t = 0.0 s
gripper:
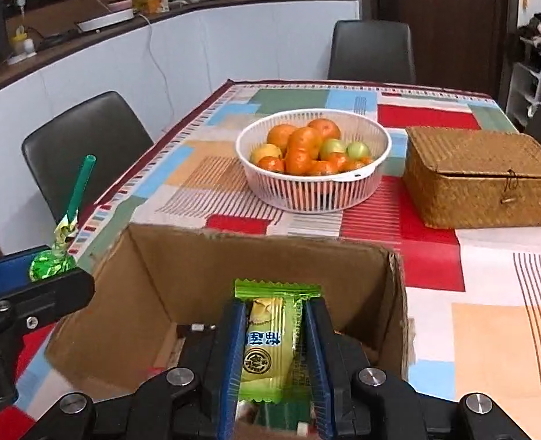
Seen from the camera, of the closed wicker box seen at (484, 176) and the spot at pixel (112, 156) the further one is the spot at pixel (112, 156).
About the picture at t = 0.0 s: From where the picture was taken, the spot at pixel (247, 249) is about 28.7 centimetres away.
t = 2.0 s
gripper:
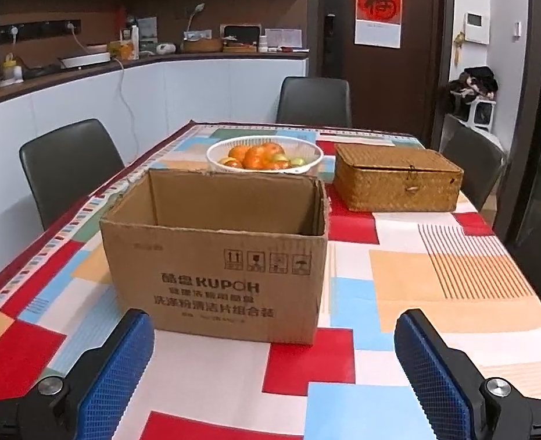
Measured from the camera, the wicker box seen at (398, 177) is 66.6 centimetres away.
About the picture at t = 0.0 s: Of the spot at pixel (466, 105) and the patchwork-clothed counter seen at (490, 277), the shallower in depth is the patchwork-clothed counter seen at (490, 277).
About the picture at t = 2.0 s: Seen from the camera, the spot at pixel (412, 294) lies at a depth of 47.4 centimetres.
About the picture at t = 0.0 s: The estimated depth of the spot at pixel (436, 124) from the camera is 77.6 centimetres.
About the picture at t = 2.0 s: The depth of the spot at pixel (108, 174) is 110.5 centimetres.
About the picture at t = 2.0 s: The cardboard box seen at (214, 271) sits 35.0 centimetres from the camera.
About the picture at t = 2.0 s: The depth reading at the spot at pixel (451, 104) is 216.8 centimetres.
